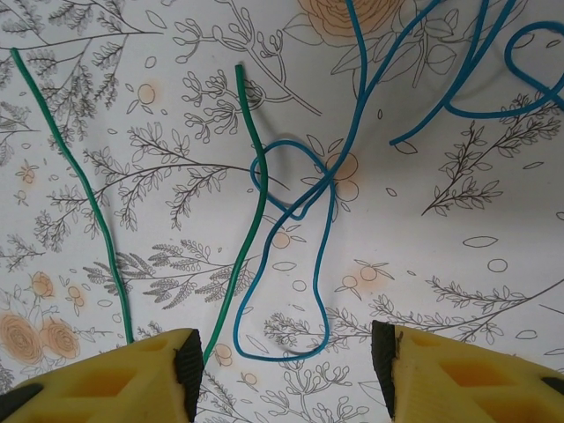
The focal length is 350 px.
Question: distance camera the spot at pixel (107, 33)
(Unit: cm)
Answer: 15 cm.

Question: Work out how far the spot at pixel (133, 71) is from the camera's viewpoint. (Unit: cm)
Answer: 15 cm.

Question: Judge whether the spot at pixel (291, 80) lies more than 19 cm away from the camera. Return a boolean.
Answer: False

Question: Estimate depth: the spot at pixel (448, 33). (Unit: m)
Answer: Maybe 0.11 m.

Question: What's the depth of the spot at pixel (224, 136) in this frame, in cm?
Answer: 15 cm or so.

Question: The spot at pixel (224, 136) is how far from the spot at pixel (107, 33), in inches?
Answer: approx 3 in

